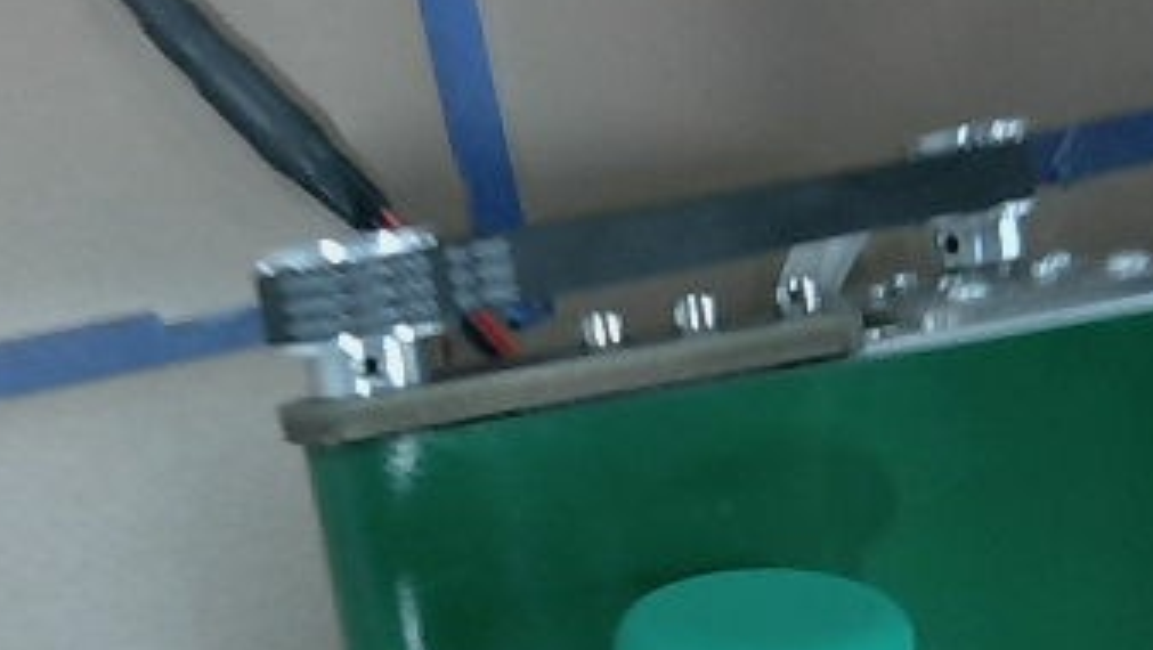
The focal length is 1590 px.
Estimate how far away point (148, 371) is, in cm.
28.2
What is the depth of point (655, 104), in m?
0.285
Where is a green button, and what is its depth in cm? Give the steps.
Position in the image: (764, 648)
Edge pixels: (617, 644), (915, 644)
Size in pixels = 915 - 617 = 298 px
Real size ≈ 4.0 cm
Depth = focal length × real size / size in pixels = 1590 × 4.0 / 298 = 21.3 cm
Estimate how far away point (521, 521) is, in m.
0.220
